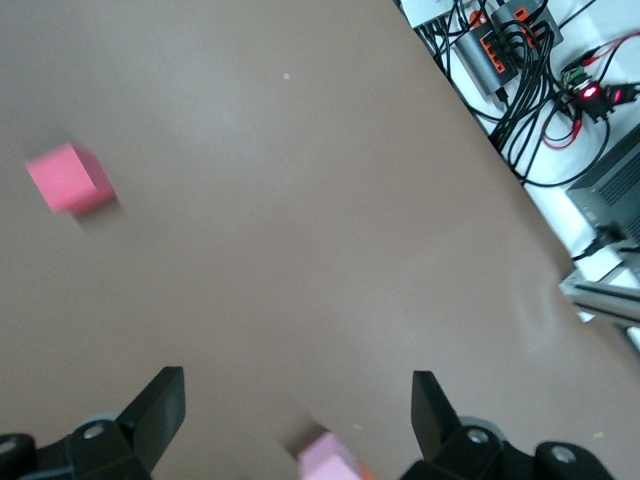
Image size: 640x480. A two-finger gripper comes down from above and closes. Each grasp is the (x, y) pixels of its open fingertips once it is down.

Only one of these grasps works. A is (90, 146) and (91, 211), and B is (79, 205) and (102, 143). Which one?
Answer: A

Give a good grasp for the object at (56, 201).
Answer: [[76, 216], [83, 147]]

